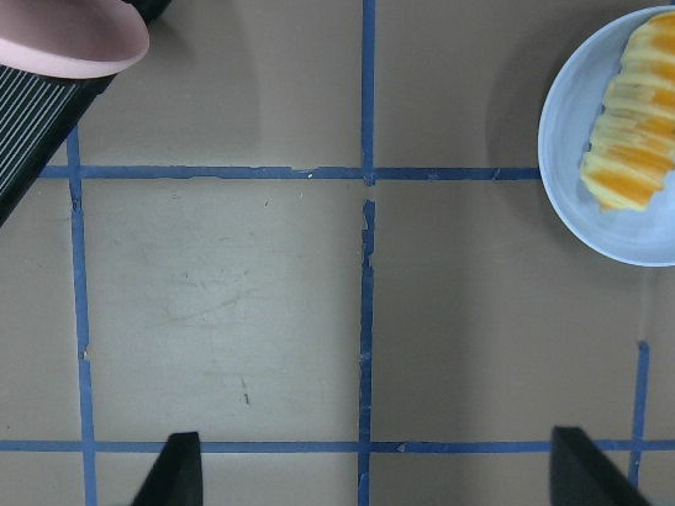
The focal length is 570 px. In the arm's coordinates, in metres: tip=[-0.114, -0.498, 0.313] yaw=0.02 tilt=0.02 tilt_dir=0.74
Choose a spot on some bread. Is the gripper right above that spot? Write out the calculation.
Bread: pixel (653, 96)
Where the gripper would land: (337, 269)
Gap right in the image ≈ 0.233 m
Gap up in the image ≈ 0.131 m
Image right, in the arm's axes = (cos(yaw), sin(yaw)) = (cos(0.02), sin(0.02)) = (1.000, 0.020)
Image up, in the arm's axes = (-sin(yaw), cos(yaw)) = (-0.020, 1.000)
Move = gap right · image right + gap up · image up = 0.233 · (1.000, 0.020) + 0.131 · (-0.020, 1.000) = (0.230, 0.136) m
New position = tip + move = (-0.114, -0.498) + (0.230, 0.136) = (0.116, -0.362) m
Length of the move = √(0.230² + 0.136²) = 0.267 m
Lined up (within 0.02 m)? 0.267 ≥ 0.02, so no
